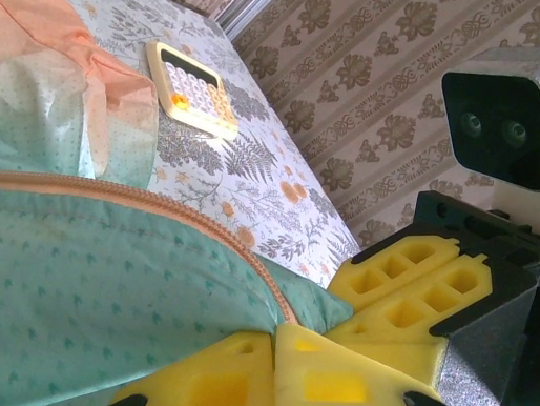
What's the length of the vector from the spot at (6, 84) to the calculator at (192, 86)? 27.9 cm
please estimate depth for the calculator at (192, 86) 53.1 cm
distance the spot at (518, 230) and the spot at (228, 364) 13.0 cm
I'd like to know the distance between the spot at (76, 400) and the spot at (294, 262). 43.8 cm
Checking: how far is the spot at (369, 299) from my camera right now? 13.9 cm
